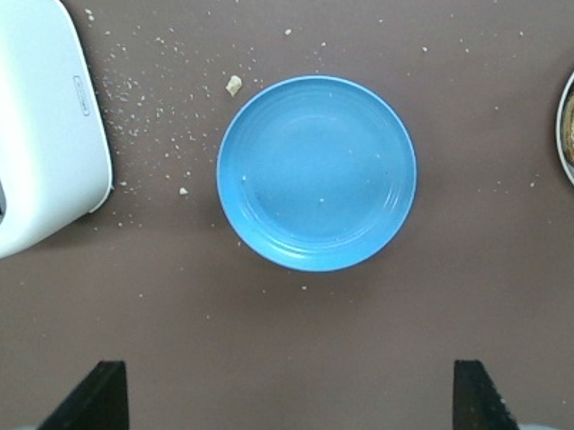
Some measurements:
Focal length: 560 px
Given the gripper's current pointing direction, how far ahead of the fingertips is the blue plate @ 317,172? 405 mm
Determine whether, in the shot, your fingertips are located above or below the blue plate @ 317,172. below
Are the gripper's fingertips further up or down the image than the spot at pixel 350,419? up
